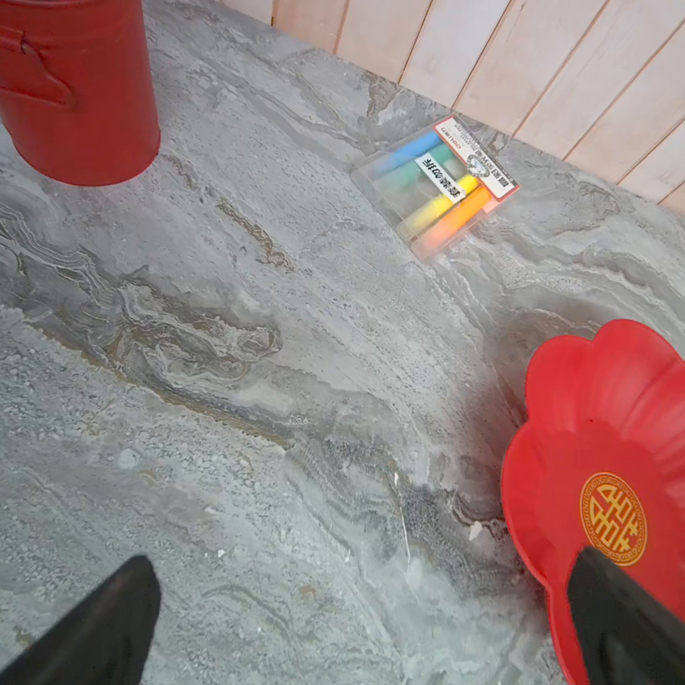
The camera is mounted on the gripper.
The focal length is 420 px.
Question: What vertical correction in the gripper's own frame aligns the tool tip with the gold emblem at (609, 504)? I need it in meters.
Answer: The TCP, moving up or down in the tool frame to center on the gold emblem at (609, 504), needs to go 0.156 m down.

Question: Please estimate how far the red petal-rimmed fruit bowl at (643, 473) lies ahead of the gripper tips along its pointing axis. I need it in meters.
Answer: Roughly 0.181 m.

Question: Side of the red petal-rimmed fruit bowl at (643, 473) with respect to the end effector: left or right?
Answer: Confirmed: right.

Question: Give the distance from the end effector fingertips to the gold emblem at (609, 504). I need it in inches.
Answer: It measures 11.3 in.

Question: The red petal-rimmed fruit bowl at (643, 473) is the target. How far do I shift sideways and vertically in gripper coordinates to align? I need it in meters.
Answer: Move 0.217 m to the right and 0.150 m down.

